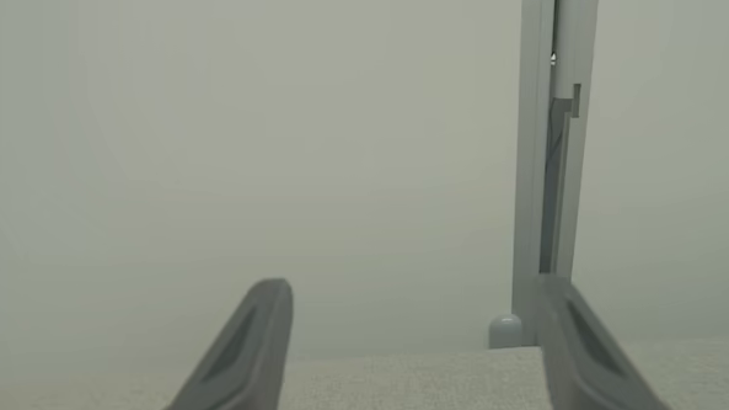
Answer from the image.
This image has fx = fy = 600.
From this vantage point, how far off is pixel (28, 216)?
73 cm from the camera.
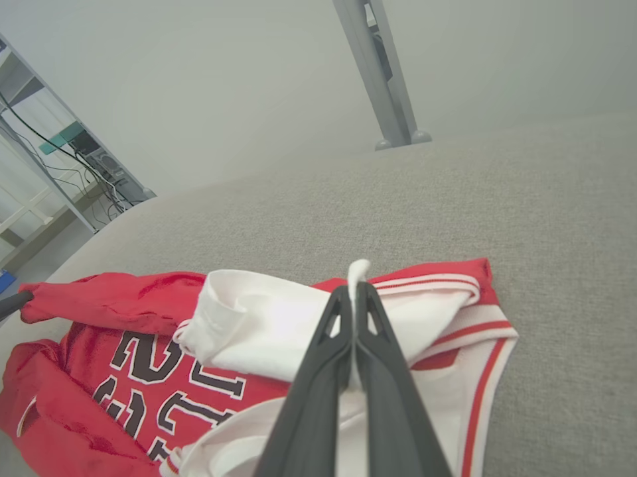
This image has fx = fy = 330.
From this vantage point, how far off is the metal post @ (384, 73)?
62 cm from the camera.
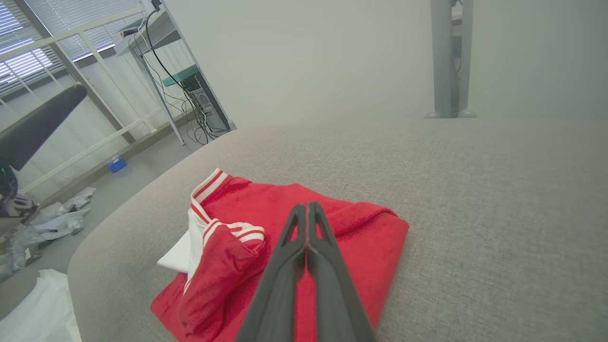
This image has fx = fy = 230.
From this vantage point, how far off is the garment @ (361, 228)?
18 cm from the camera.
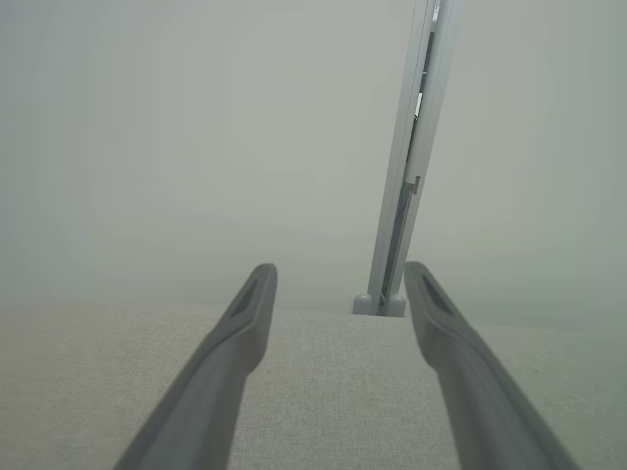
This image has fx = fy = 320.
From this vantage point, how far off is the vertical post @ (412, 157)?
63 cm from the camera.
